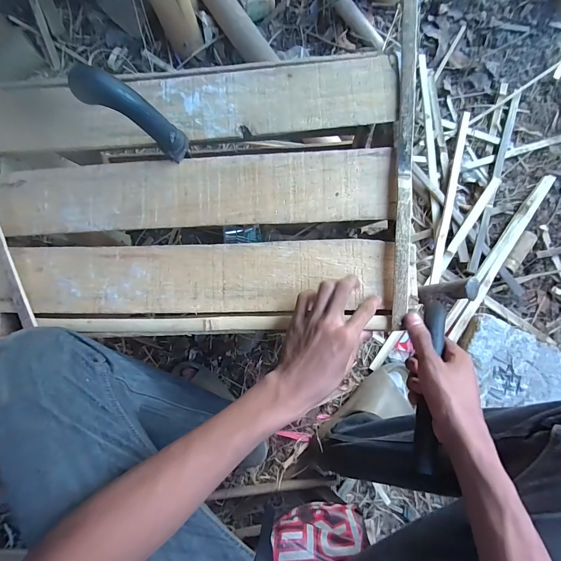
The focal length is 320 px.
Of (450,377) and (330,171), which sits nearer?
(450,377)

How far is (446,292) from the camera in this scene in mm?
413

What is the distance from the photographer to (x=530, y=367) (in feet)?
2.006

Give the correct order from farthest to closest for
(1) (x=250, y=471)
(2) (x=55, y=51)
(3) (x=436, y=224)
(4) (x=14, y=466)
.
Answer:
(2) (x=55, y=51) → (3) (x=436, y=224) → (1) (x=250, y=471) → (4) (x=14, y=466)

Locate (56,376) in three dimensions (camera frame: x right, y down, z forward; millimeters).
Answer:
(-227, 97, 322)

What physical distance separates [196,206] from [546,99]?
3.164 ft

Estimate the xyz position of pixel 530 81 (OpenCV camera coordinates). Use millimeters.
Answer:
(642, -513, 818)

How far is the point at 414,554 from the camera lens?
0.382 meters

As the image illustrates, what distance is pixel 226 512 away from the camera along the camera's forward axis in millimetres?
668

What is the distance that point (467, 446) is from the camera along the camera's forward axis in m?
0.306

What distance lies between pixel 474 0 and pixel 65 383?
127.3 centimetres

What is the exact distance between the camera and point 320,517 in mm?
478

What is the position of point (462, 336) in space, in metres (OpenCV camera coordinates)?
(0.381, 0.117, 0.667)

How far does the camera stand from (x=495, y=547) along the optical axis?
28.0cm

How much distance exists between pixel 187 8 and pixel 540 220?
99.9cm

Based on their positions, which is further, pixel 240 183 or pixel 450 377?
pixel 240 183

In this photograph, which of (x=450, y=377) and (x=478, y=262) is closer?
(x=450, y=377)

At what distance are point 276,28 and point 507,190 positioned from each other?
2.452ft

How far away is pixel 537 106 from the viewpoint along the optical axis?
819 mm

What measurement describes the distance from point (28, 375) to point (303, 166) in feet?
1.258

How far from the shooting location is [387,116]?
1.354ft

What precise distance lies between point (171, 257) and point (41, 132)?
0.332m

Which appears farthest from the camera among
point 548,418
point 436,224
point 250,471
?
point 436,224
